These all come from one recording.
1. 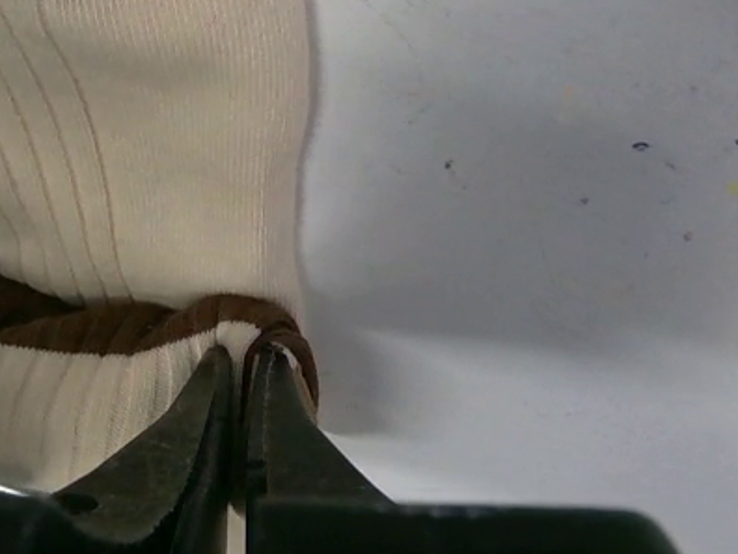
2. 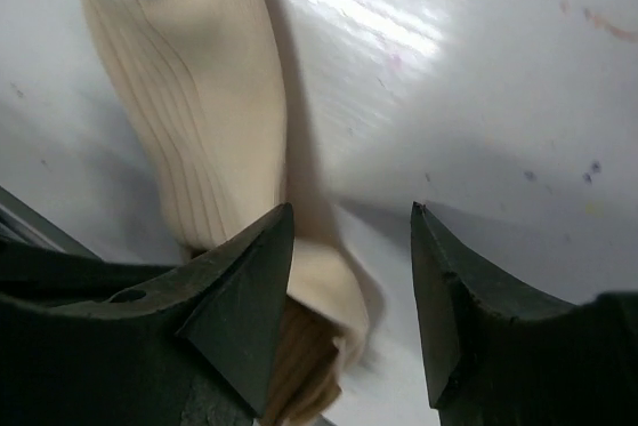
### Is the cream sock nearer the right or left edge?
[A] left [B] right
A

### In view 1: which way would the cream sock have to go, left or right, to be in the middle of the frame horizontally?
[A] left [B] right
B

